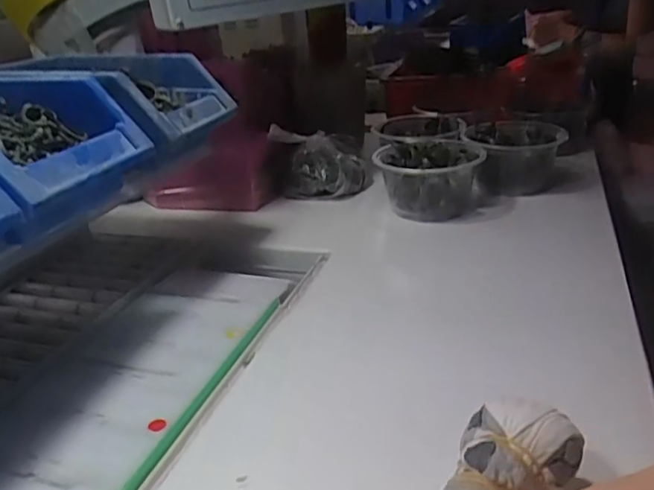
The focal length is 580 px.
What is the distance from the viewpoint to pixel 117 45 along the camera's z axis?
0.712 metres

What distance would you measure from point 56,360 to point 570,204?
541 millimetres

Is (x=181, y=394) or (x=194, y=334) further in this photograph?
(x=194, y=334)

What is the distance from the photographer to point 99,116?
1.324 feet

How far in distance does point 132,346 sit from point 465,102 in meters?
0.622

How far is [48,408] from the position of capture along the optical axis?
0.363 m

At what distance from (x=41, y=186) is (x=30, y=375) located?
15.5 centimetres

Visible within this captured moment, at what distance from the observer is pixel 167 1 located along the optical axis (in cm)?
49.7

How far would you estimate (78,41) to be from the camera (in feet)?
2.238

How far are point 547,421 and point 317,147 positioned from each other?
1.594 ft

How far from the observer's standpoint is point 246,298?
471 mm

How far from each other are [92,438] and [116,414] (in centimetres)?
2.1

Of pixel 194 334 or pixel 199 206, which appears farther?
pixel 199 206

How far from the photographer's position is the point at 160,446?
12.95 inches

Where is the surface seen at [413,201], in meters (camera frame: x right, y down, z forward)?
(0.088, -0.044, 0.589)

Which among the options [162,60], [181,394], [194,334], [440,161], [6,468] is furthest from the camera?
[440,161]

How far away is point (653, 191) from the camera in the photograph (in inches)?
33.55

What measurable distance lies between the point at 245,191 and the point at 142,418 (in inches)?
13.85

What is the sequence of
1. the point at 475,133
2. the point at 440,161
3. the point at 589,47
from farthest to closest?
1. the point at 589,47
2. the point at 475,133
3. the point at 440,161

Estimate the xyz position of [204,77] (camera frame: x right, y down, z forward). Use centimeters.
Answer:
(-10.9, -14.9, 51.3)

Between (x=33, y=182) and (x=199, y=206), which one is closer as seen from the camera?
(x=33, y=182)

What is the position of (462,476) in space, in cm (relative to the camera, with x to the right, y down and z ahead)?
(6.0, 10.3, 25.7)

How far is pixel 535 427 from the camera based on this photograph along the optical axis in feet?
0.875
